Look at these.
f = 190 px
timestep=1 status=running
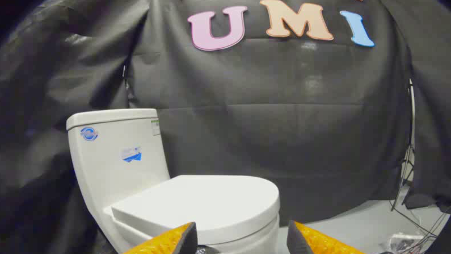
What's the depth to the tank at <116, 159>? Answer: 474 mm.
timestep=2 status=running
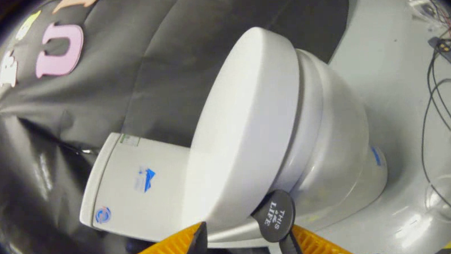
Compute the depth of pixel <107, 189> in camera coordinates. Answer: 363 mm.
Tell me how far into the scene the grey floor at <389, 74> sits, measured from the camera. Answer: 342 mm.
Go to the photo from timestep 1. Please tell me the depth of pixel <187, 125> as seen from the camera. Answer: 809 mm.
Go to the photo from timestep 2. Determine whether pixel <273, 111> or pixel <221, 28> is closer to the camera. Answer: Pixel <273, 111>.
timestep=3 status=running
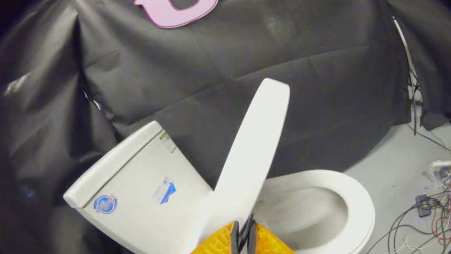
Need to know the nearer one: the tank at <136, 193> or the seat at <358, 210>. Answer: The seat.
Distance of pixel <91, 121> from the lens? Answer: 547 mm.
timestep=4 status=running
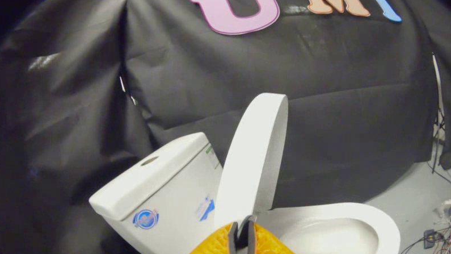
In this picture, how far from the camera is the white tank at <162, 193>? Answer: 296 mm.
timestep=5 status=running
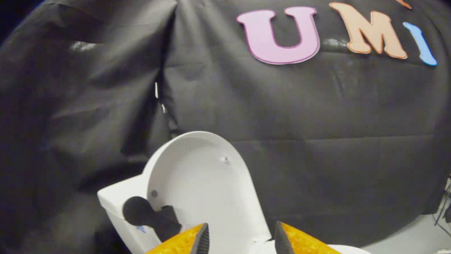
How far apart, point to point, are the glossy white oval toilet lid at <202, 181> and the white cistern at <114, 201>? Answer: 187 mm.
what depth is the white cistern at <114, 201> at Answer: 224 mm.
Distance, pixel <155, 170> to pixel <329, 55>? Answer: 645 mm.
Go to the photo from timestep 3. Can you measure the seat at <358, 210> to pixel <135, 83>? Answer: 783 mm.
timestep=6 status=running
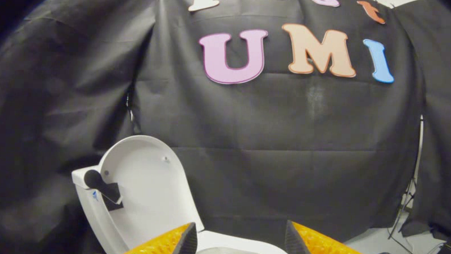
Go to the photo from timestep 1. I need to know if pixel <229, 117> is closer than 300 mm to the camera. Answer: No.
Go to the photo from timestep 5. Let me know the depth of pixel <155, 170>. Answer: 248 mm.
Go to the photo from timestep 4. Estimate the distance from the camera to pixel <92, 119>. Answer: 419 mm.
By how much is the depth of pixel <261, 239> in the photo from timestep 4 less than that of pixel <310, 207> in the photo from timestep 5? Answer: 488 mm.
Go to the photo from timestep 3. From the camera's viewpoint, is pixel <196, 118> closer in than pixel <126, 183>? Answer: No.
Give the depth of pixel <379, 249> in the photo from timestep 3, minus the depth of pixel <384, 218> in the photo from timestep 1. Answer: -280 mm.
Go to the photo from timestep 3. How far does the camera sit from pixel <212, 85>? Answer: 631 mm.
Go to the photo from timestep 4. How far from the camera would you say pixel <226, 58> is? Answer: 592 mm.
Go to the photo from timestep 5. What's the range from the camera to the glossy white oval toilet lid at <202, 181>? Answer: 365 mm.
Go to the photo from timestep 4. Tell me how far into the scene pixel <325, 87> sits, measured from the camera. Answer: 566 mm.
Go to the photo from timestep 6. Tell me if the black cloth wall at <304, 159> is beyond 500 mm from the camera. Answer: Yes.
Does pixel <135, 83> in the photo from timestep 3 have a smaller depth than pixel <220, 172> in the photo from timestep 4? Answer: No.
